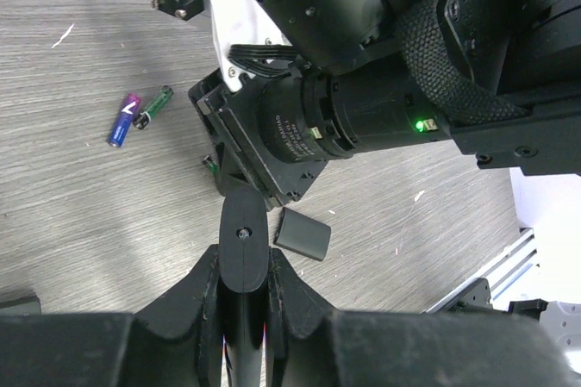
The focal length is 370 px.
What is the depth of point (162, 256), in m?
0.305
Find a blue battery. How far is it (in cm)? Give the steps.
Position in the image: (131, 105)
Edges: (114, 147), (135, 95)
Span in the image = sqrt((135 - 114)^2 + (147 - 95)^2) = 56 px
Physical span ≈ 4.4 cm
Depth = focal length * physical span / span in the image = 370 * 4.4 / 56 = 29.1 cm
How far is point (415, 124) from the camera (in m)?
0.164
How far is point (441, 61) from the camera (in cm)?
13.0
